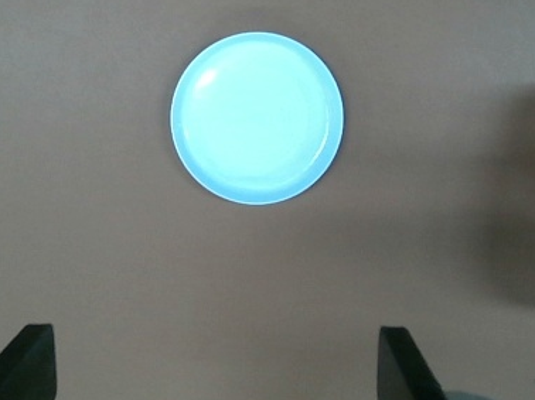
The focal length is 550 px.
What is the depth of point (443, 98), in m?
0.61
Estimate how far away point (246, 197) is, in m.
0.60
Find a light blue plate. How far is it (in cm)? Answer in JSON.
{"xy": [256, 108], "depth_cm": 60.3}
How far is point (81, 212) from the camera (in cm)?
62.0
